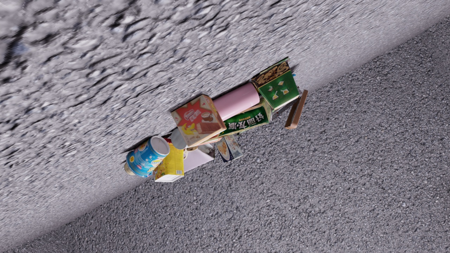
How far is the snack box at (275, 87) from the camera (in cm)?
90.6
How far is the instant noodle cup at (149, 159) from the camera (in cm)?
97.5
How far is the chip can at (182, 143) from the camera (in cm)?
111.5
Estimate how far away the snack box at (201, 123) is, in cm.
78.8
